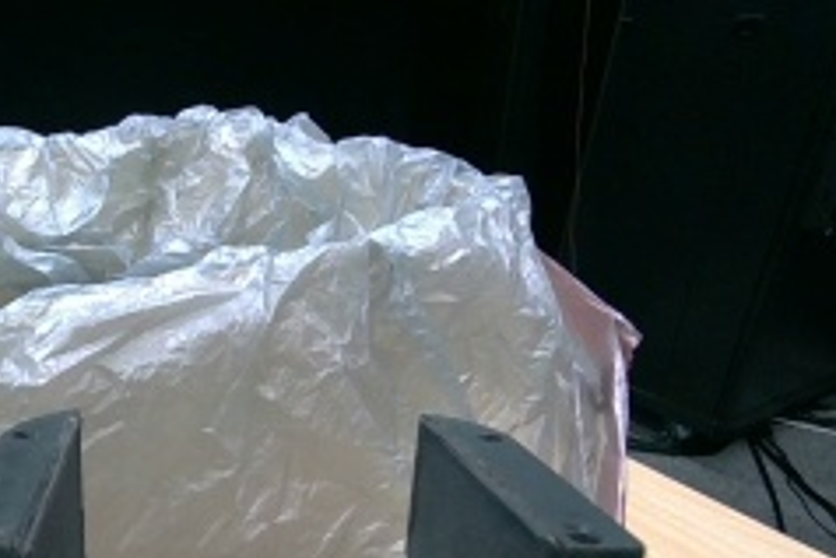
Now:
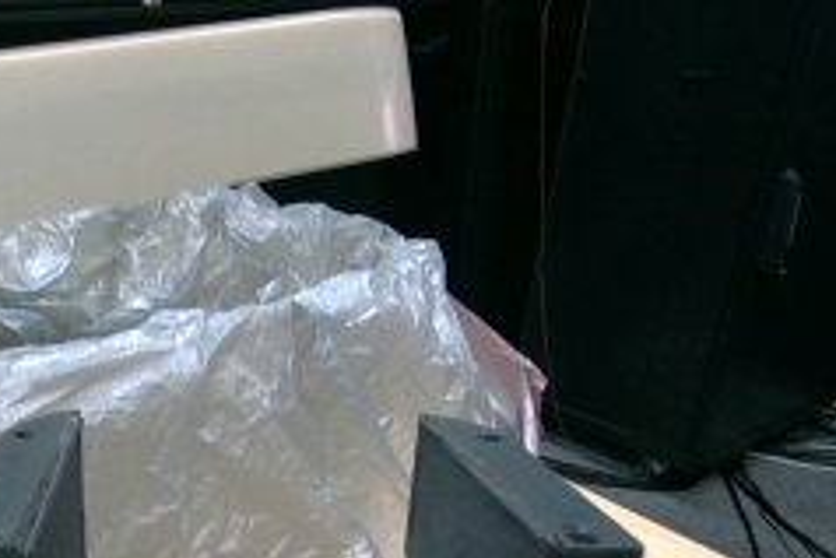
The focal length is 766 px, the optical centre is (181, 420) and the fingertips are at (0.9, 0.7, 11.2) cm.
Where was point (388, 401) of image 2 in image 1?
[469, 357]
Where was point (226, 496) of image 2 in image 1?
[286, 461]
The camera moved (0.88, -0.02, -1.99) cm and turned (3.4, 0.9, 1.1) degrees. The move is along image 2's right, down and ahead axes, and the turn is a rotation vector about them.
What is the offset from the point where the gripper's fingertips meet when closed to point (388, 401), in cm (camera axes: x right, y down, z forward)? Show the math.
Same point in image 1: (469, 357)
Lens distortion: small
With the camera's turn undone = (469, 357) rotated by (-3.4, -0.9, -1.1) degrees = (454, 397)
Parallax in x = 454 − 388 = 66 px
Pixels from centre = 454 − 181 = 273 px
Depth = (focal length × move right − pixels from centre × move ahead) / parallax = (766 × 0.88 − 273 × (-1.99)) / 66 = (674.08 − (-543.27)) / 66 = 1217.35 / 66 = 18.4 cm
Right of the camera = (x − centre x) × depth / focal length = (388 − 181) × 18.4 / 766 = 5.0 cm
Down from the camera = (y − centre y) × depth / focal length = (401 − 420) × 18.4 / 766 = -0.5 cm
From the fingertips = (right, down, depth) − fingertips = (5.0, -0.5, 18.4) − (0.9, 0.7, 11.2) = (4.1, -1.2, 7.2) cm
If I closed now, would that point be between the fingertips? no
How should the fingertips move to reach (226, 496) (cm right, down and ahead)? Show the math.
Same point in image 1: (286, 461)
Lens distortion: small
With the camera's turn undone = (286, 461) rotated by (-3.4, -0.9, -1.1) degrees = (275, 505)
Parallax in x = 275 − 226 = 49 px
Pixels from centre = 275 − 181 = 94 px
Depth = (focal length × move right − pixels from centre × move ahead) / parallax = (766 × 0.88 − 94 × (-1.99)) / 49 = (674.08 − (-187.06)) / 49 = 861.14 / 49 = 17.6 cm
Right of the camera = (x − centre x) × depth / focal length = (226 − 181) × 17.6 / 766 = 1.0 cm
Down from the camera = (y − centre y) × depth / focal length = (496 − 420) × 17.6 / 766 = 1.7 cm
From the fingertips = (right, down, depth) − fingertips = (1.0, 1.7, 17.6) − (0.9, 0.7, 11.2) = (0.1, 1.0, 6.4) cm
If I closed now, would that point be between the fingertips? no
